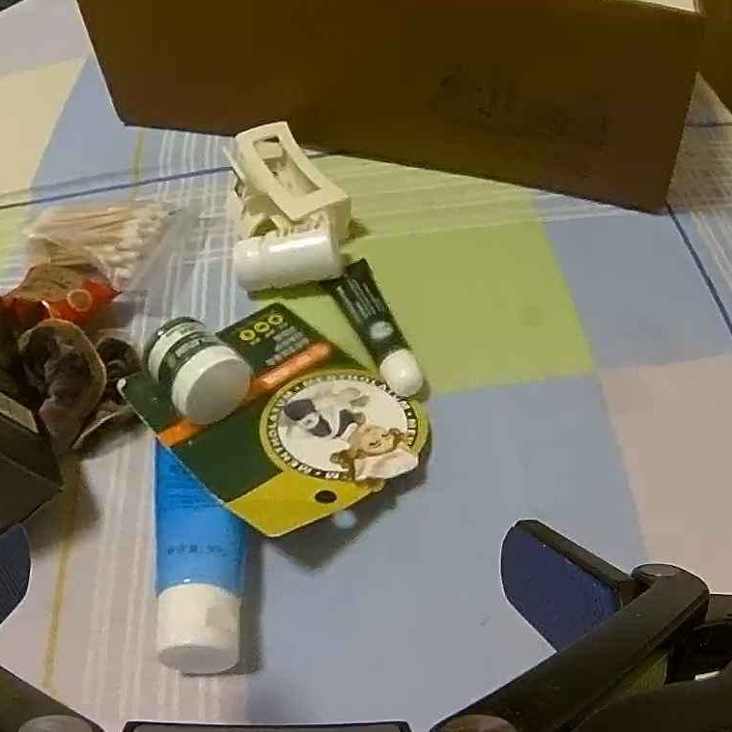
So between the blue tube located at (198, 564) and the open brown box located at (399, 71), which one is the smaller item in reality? the blue tube
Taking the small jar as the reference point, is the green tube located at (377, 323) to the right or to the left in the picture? right
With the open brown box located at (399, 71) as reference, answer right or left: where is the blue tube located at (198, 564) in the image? left
